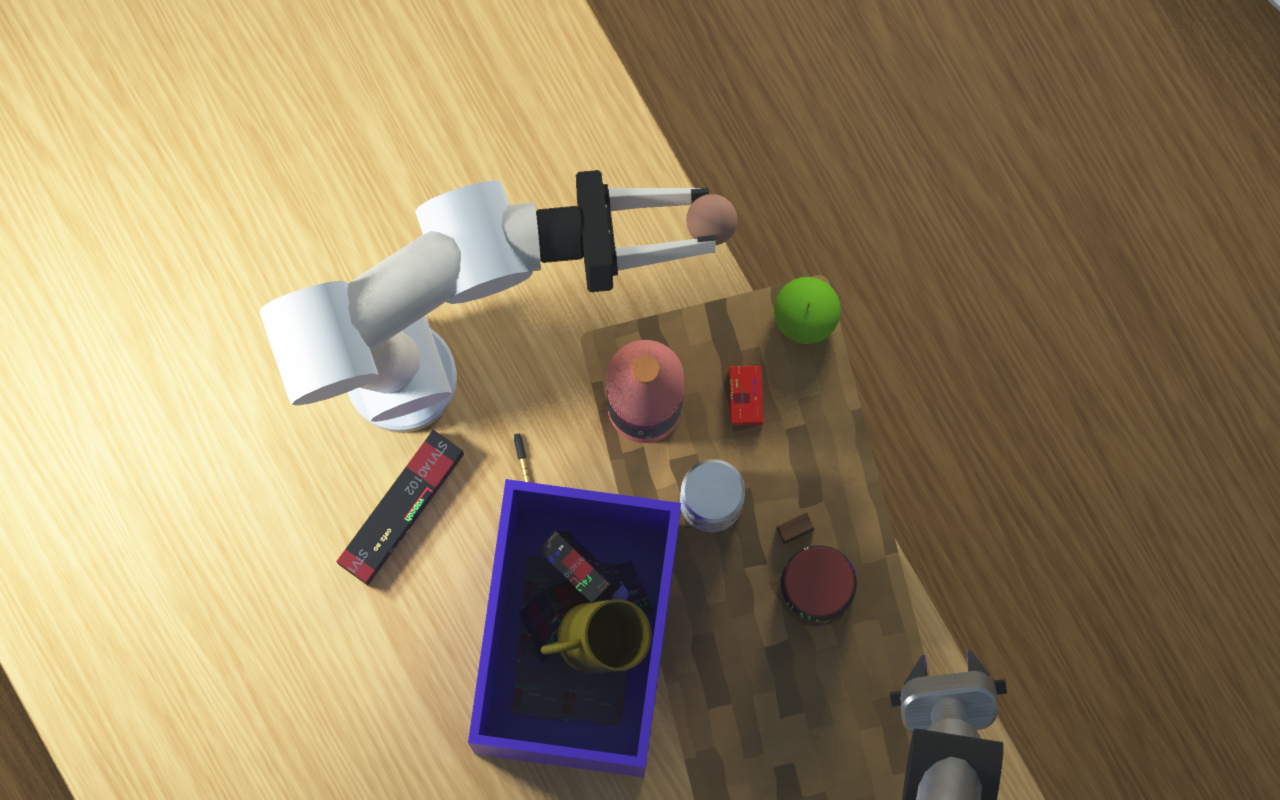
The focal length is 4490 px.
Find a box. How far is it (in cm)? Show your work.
Location: (746, 395)
Opposite edges: (745, 366), (747, 424)
Apparent size = √((747 - 745)² + (424 - 366)²) = 58 px
Real size ≈ 6.8 cm
Depth = focal length · real size / apparent size = 4490 · 6.8 / 58 = 526.4 cm
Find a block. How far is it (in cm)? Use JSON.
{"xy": [795, 528], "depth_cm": 524.8}
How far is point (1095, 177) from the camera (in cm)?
602.8
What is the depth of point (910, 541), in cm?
596.1
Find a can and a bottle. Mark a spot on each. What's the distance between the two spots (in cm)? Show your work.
Can: at (712, 495), depth ≈ 517.0 cm
Bottle: at (645, 391), depth ≈ 501.9 cm
Gap across the image ≈ 14.2 cm
Depth gap = 517.0 - 501.9 = 15.1 cm
Distance = √(gap across the image² + depth gap²) = √(14.2² + 15.1²) = 20.7 cm
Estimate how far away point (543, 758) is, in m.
5.126
